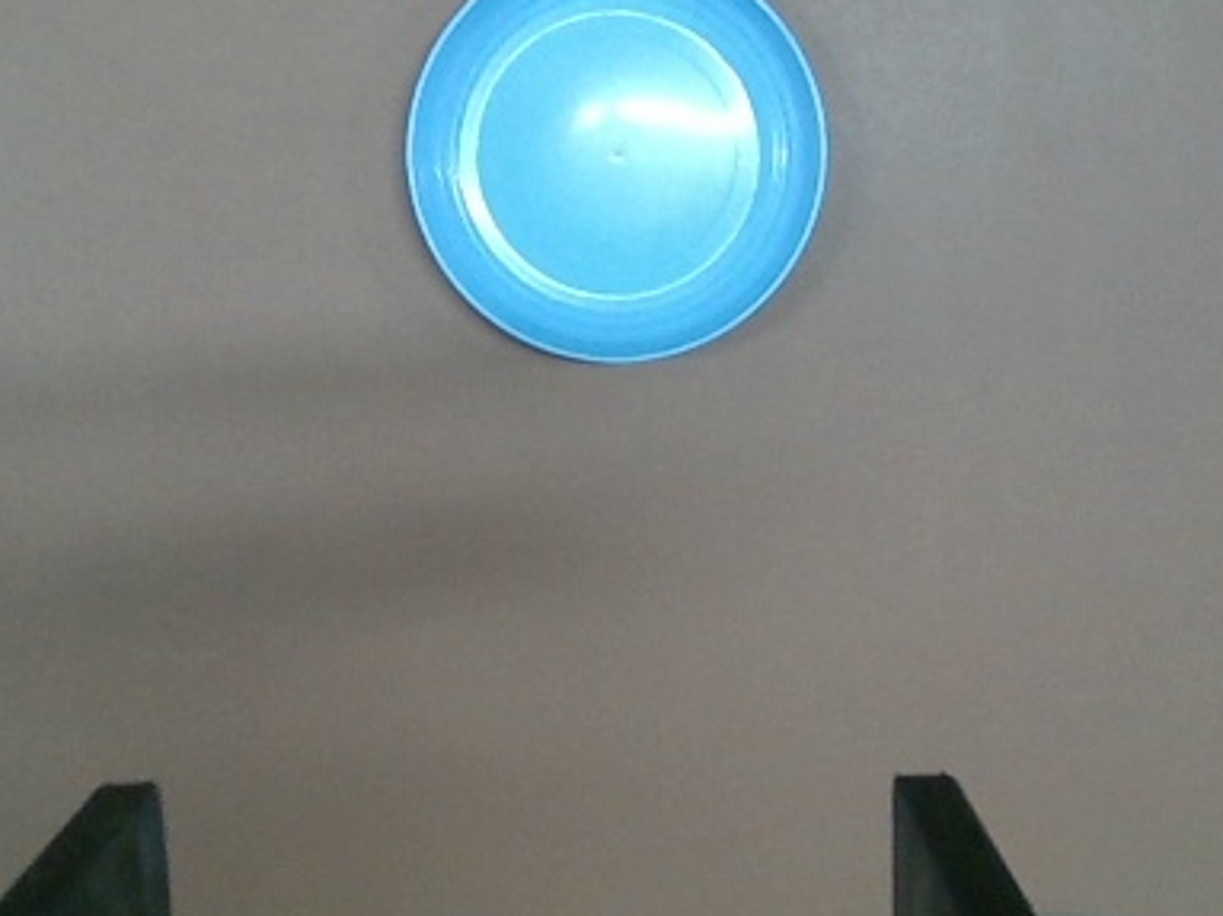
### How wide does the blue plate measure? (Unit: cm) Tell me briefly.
Best guess: 19.7 cm.

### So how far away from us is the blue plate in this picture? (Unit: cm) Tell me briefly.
Close to 59.9 cm.

